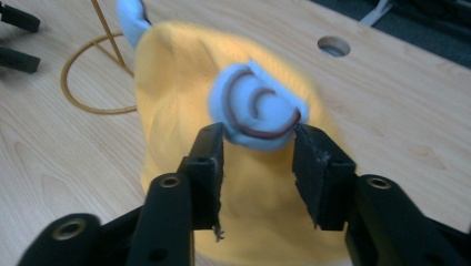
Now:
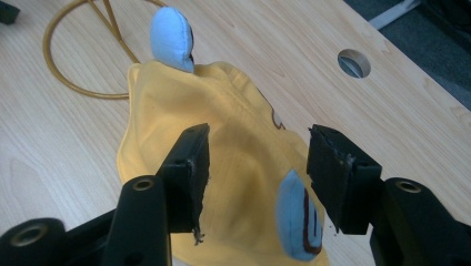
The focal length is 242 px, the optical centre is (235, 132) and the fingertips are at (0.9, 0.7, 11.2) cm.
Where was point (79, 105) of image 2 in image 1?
[96, 123]
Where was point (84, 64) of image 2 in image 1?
[96, 91]
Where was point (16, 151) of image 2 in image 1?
[45, 168]
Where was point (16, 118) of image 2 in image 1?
[43, 142]
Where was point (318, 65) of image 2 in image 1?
[301, 54]
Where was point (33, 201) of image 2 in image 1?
[66, 210]
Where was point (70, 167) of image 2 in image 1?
[95, 175]
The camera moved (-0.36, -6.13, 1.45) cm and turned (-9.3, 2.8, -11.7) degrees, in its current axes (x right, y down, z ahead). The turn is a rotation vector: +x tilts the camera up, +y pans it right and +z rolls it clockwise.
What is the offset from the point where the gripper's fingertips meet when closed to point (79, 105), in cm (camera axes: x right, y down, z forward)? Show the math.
In image 1: (96, 123)
Lens distortion: small
Corrected for the turn = (96, 123) rotated by (9.3, -2.8, 11.7) degrees = (85, 51)
Disparity in y = 51 - 105 = -54 px
Pixels from centre = 51 - 132 = -81 px
Depth = (focal length * move down - pixels from centre * move ahead) / disparity = (242 * (-6.13) - (-81) * 1.45) / (-54) = (-1483.46 - (-117.45)) / (-54) = -1366.01 / (-54) = 25.3 cm
Right of the camera = (x - centre x) * depth / focal length = (79 - 235) * 25.3 / 242 = -16.3 cm
Down from the camera = (y - centre y) * depth / focal length = (105 - 132) * 25.3 / 242 = -2.8 cm
From the fingertips = (right, down, depth) - fingertips = (-16.3, -2.8, 25.3) - (0.9, 0.7, 11.2) = (-17.2, -3.5, 14.1) cm
Between the fingers? no
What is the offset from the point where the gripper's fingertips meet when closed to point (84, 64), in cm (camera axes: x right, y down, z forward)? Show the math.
In image 1: (96, 91)
Lens distortion: small
Corrected for the turn = (96, 91) rotated by (9.3, -2.8, 11.7) degrees = (88, 16)
Disparity in y = 16 - 64 = -48 px
Pixels from centre = 16 - 132 = -116 px
Depth = (focal length * move down - pixels from centre * move ahead) / disparity = (242 * (-6.13) - (-116) * 1.45) / (-48) = (-1483.46 - (-168.2)) / (-48) = -1315.26 / (-48) = 27.4 cm
Right of the camera = (x - centre x) * depth / focal length = (84 - 235) * 27.4 / 242 = -17.1 cm
Down from the camera = (y - centre y) * depth / focal length = (64 - 132) * 27.4 / 242 = -7.7 cm
From the fingertips = (right, down, depth) - fingertips = (-17.1, -7.7, 27.4) - (0.9, 0.7, 11.2) = (-18.0, -8.4, 16.2) cm
Between the fingers? no
